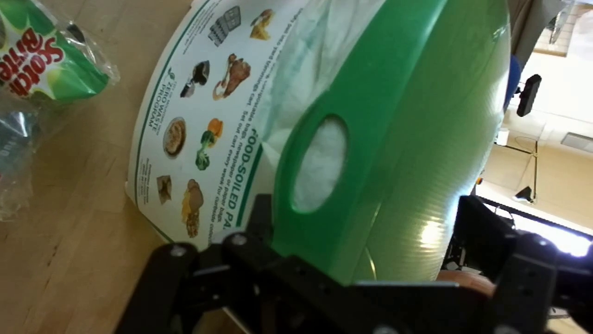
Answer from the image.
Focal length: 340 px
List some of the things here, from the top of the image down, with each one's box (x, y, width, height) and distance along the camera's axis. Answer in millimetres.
white printed food-waste box: [126, 0, 180, 250]; 216 mm
green sponge package: [0, 0, 117, 102]; 203 mm
clear plastic wrapper: [0, 0, 119, 221]; 204 mm

